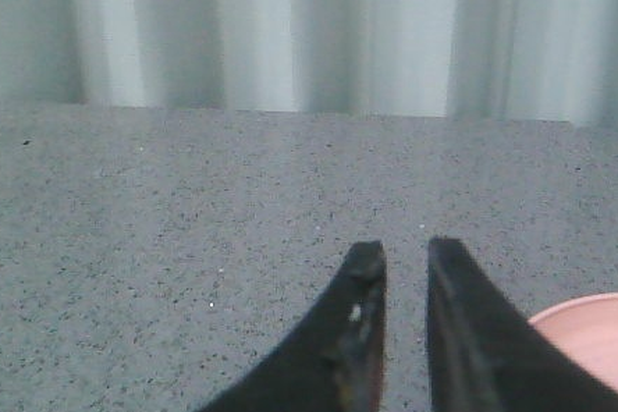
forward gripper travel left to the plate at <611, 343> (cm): 20.2
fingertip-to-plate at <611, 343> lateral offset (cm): right 11.3
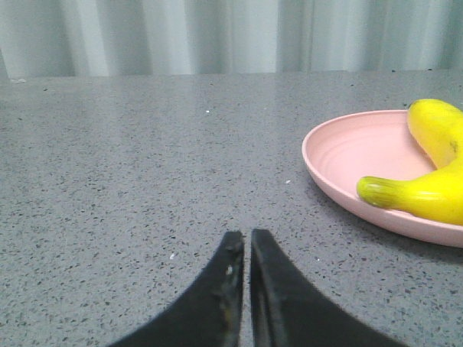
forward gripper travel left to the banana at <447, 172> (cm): 11.1
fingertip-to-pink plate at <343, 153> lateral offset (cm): right 9.0
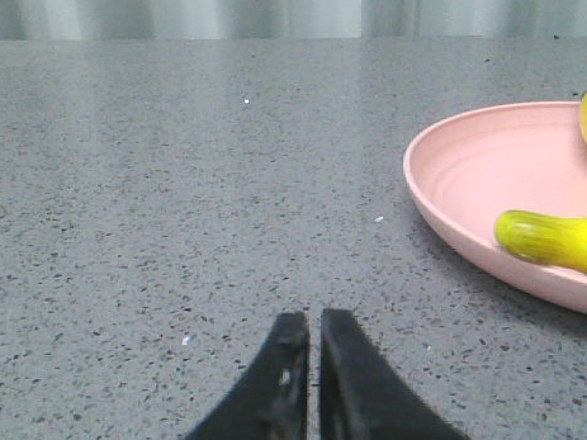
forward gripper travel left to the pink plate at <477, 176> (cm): 21.4
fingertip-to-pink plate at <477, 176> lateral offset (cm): right 9.0
